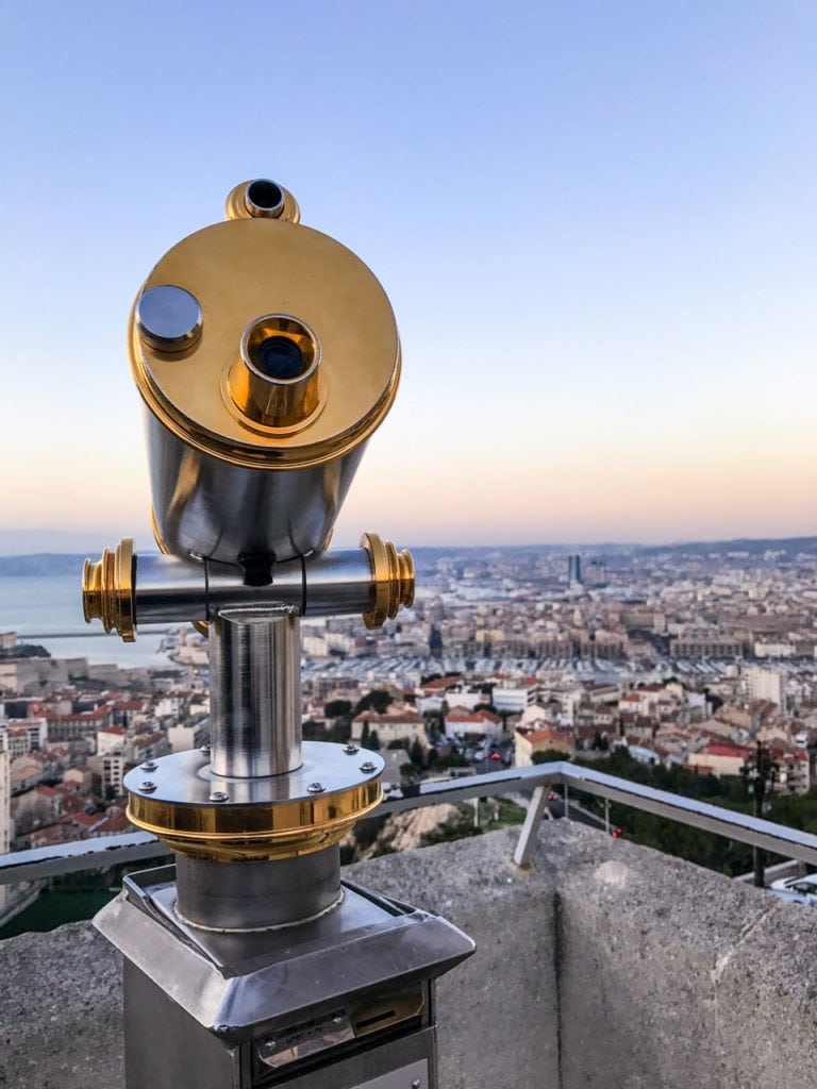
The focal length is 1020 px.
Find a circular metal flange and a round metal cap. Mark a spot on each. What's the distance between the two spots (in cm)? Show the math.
Circular metal flange: pixel (255, 805), depth ≈ 80.0 cm
Round metal cap: pixel (168, 318), depth ≈ 66.5 cm
Difference across the image ≈ 35.6 cm
Depth difference = 80.0 - 66.5 = 13.5 cm
Distance = √(difference across the image² + depth difference²) = √(35.6² + 13.5²) = 38.1 cm
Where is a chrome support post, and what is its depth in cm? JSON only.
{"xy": [256, 692], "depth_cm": 87.7}
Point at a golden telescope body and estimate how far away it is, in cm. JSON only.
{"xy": [260, 382], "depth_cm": 65.8}
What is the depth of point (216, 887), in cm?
85.2
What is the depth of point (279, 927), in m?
0.858
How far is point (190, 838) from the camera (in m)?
0.806
